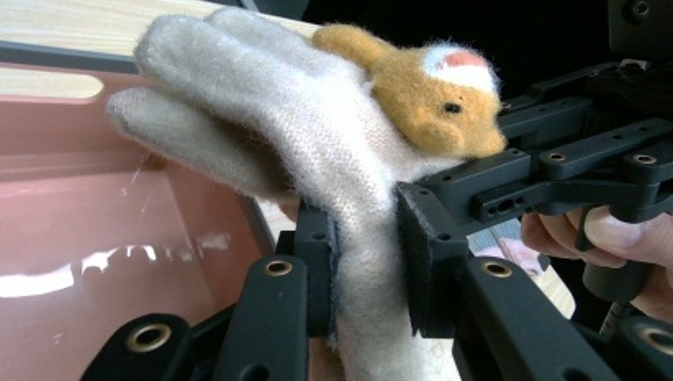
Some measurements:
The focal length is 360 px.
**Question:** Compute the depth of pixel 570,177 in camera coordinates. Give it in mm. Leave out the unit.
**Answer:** 111

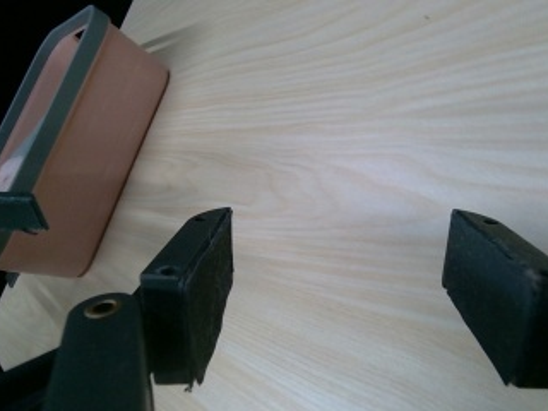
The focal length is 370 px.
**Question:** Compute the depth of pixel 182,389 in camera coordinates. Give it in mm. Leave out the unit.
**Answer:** 237

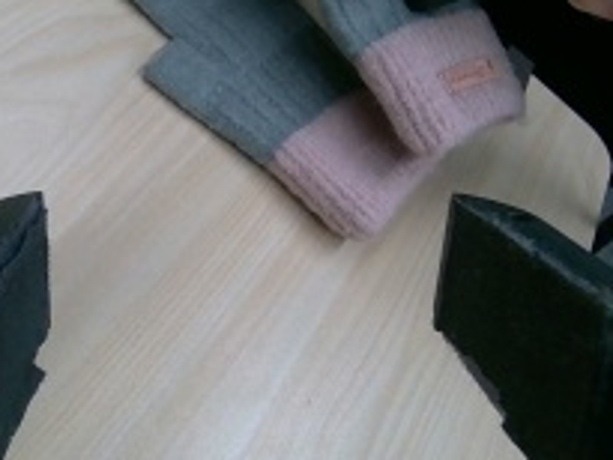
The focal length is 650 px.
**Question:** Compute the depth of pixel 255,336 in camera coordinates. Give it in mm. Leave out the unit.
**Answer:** 236

